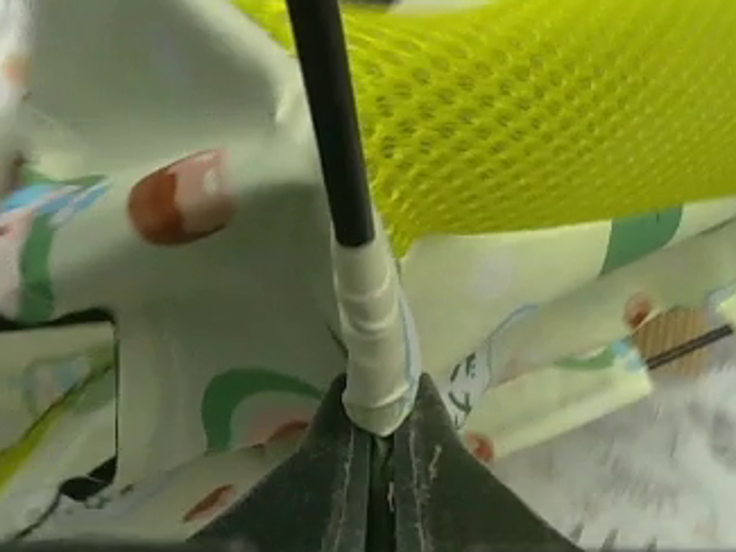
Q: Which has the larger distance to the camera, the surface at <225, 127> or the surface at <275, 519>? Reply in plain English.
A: It's the surface at <225, 127>.
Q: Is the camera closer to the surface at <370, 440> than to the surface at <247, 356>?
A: Yes
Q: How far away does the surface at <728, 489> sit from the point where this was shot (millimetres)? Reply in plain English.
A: Roughly 461 millimetres from the viewpoint.
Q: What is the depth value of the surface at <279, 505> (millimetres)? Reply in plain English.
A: About 89 millimetres from the camera.
